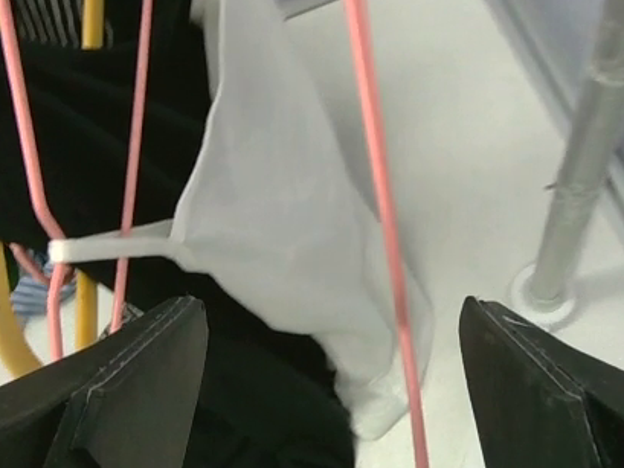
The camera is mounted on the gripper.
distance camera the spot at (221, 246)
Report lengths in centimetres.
31.3 cm

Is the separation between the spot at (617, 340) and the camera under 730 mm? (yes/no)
yes

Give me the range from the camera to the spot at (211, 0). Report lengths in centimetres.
35.4 cm

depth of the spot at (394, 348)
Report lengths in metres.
0.512 m

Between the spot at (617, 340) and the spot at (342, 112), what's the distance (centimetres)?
35.2 cm

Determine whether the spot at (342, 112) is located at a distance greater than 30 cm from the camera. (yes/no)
yes

